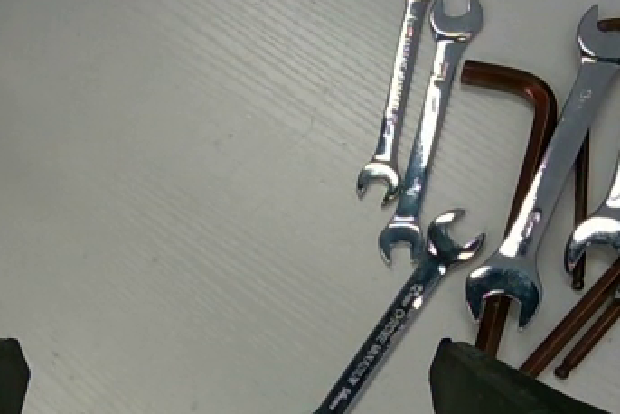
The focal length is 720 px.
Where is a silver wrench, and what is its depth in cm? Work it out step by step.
Pixel: (508, 275)
Opposite edges: (502, 294), (608, 33)
Apparent size = sqrt((608 - 502)^2 + (294 - 33)^2) = 282 px
True size: about 12.7 cm
Distance = focal length * true size / apparent size = 720 * 12.7 / 282 = 32.4 cm
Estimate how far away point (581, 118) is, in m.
0.313
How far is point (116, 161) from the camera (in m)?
0.379
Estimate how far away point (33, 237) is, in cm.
38.6
